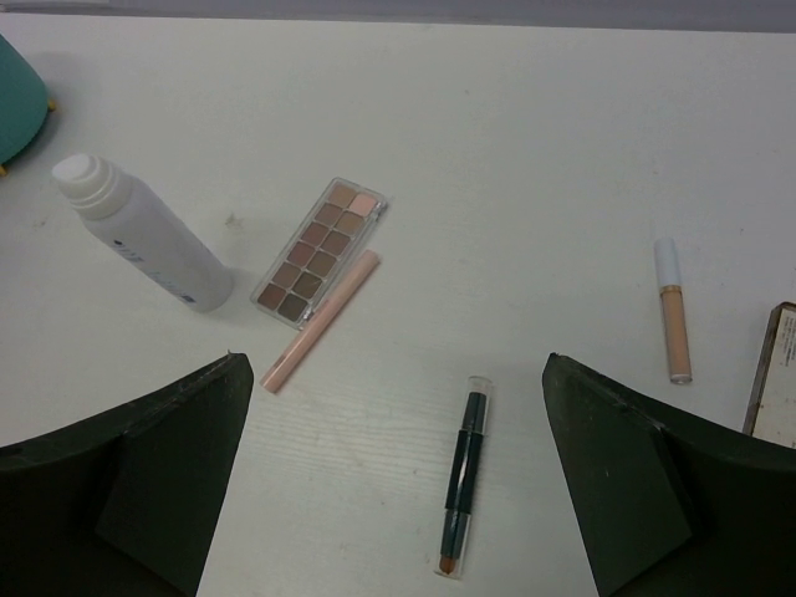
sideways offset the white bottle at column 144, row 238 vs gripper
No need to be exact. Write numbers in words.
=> Left fifteen centimetres
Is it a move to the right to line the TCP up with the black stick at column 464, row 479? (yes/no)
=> Yes
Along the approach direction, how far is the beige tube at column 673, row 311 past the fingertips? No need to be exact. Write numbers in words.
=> Thirteen centimetres
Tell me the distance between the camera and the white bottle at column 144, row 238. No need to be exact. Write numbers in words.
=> Thirty centimetres
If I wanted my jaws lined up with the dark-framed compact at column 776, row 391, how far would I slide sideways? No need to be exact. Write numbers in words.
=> Right twenty-four centimetres
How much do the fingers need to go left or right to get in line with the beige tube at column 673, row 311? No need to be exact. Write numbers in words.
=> Right nineteen centimetres
